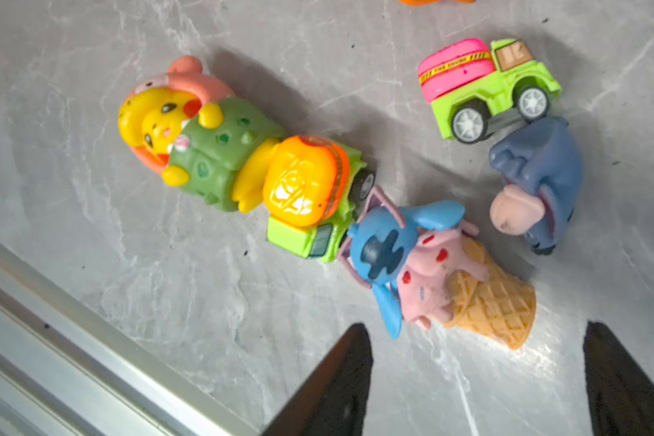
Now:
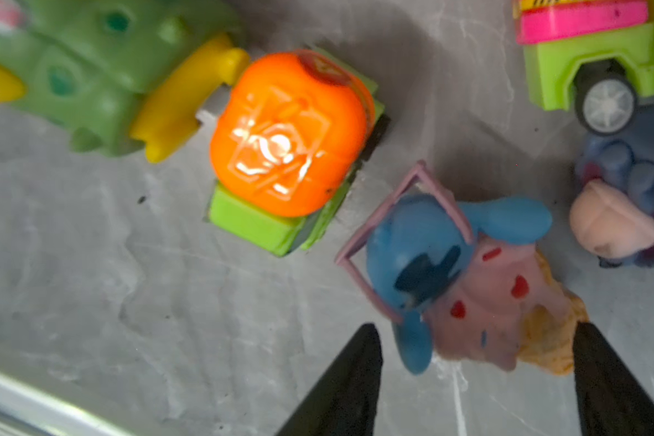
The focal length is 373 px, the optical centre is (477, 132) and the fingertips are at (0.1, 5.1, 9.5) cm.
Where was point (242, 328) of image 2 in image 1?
[304, 342]
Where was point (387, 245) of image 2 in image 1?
[355, 235]
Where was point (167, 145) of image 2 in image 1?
[250, 203]
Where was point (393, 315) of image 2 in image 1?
[368, 286]
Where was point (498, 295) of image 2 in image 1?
[429, 263]
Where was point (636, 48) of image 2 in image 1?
[486, 88]
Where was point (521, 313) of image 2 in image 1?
[445, 274]
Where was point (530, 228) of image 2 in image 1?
[450, 217]
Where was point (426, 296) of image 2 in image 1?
[382, 267]
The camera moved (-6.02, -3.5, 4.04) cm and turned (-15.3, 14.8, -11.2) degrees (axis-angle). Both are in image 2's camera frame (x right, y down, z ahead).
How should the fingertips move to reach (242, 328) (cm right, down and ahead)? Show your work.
Match in image 1: (304, 342)
Lens distortion: small
Corrected for the turn = (304, 342) rotated by (15.3, -14.8, 11.2) degrees = (162, 202)
Disparity in y = 202 - 328 = -126 px
Pixels from centre = 202 - 132 = 70 px
Depth = (focal length * move down - pixels from centre * move ahead) / disparity = (373 * (-3.5) - 70 * 4.04) / (-126) = (-1305.5 - 282.8) / (-126) = -1588.3 / (-126) = 12.6 cm
Right of the camera ~ -8.0 cm
Down from the camera ~ 6.2 cm
From the fingertips = (right, down, depth) - fingertips = (-8.0, 6.2, 12.6) - (0.1, 5.1, 9.5) = (-8.1, 1.1, 3.1) cm
Between the fingers? no
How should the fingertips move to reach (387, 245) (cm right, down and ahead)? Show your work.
Match in image 1: (355, 235)
Lens distortion: small
Corrected for the turn = (355, 235) rotated by (15.3, -14.8, 11.2) degrees = (231, 102)
Disparity in x = 231 - 387 = -156 px
Pixels from centre = 231 - 477 = -246 px
Depth = (focal length * move right - pixels from centre * move ahead) / disparity = (373 * (-6.02) - (-246) * 4.04) / (-156) = (-2245.46 - (-993.84)) / (-156) = -1251.62 / (-156) = 8.0 cm
Right of the camera ~ -2.0 cm
Down from the camera ~ 2.3 cm
From the fingertips = (right, down, depth) - fingertips = (-2.0, 2.3, 8.0) - (0.1, 5.1, 9.5) = (-2.1, -2.8, -1.5) cm
Between the fingers? no
